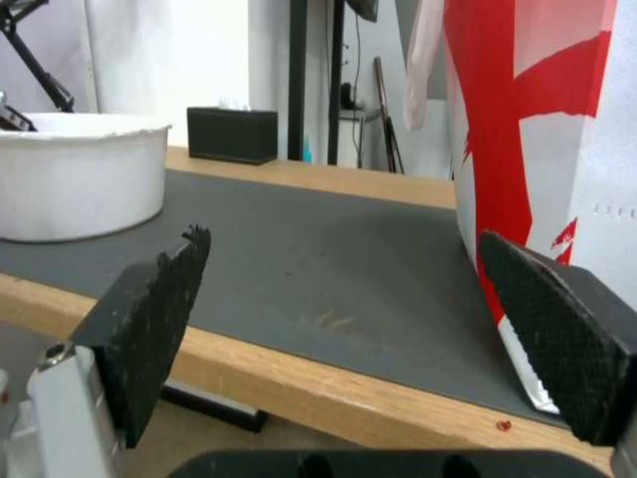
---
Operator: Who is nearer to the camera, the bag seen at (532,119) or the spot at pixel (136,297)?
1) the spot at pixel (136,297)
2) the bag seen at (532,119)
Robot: 1
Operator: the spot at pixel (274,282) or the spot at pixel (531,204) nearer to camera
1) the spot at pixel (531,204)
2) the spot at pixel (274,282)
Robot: 1
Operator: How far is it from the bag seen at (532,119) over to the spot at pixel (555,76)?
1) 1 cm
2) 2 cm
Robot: 2
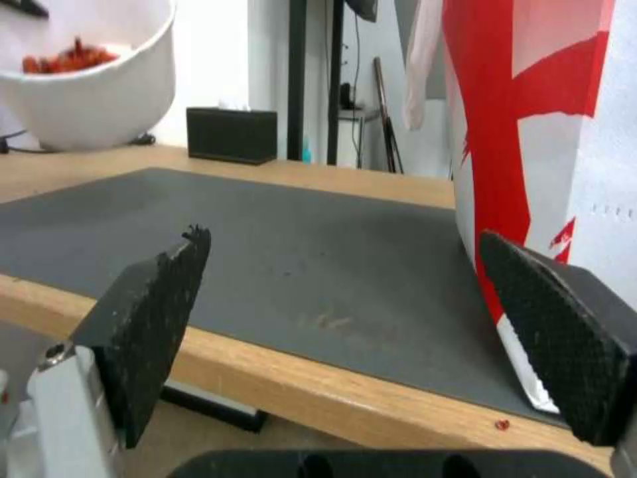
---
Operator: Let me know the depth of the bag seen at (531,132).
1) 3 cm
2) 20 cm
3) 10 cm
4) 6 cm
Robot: 2
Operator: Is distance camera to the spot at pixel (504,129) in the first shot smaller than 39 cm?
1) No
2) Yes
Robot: 2
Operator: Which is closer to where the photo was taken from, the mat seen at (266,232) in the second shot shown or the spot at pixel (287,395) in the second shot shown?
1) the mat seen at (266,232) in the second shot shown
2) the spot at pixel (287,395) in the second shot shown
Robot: 2
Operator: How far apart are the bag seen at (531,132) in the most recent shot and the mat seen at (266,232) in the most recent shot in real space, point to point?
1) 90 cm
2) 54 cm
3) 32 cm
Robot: 3
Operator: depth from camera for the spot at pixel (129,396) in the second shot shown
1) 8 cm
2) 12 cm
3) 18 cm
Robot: 1
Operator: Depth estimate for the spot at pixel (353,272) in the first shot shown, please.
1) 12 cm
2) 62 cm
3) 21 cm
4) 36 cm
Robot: 4
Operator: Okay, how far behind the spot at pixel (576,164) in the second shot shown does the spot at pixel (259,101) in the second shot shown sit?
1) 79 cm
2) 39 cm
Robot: 1
